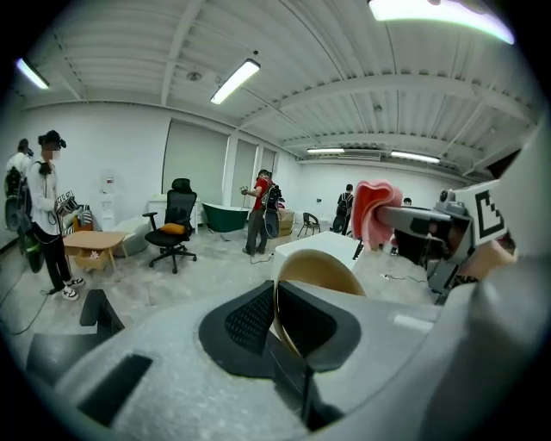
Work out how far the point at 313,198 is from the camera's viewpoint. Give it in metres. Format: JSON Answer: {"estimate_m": 5.056}
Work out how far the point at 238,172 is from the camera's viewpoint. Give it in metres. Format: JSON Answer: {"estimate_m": 3.605}
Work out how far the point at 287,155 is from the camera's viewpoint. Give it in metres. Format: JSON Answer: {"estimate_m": 4.685}
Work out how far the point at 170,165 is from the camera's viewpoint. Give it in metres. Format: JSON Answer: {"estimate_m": 2.357}
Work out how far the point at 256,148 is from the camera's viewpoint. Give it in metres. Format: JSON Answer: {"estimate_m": 3.836}
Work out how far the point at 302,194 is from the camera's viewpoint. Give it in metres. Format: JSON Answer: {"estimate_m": 5.366}
